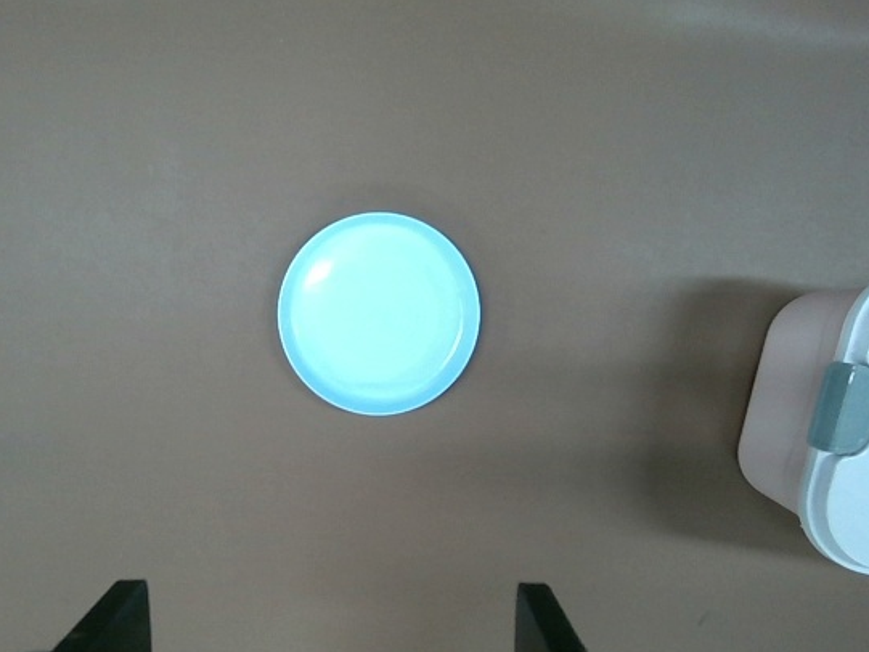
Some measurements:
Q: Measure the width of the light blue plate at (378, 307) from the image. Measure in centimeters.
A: 18.5 cm.
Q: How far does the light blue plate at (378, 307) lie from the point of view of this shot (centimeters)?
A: 58.7 cm.
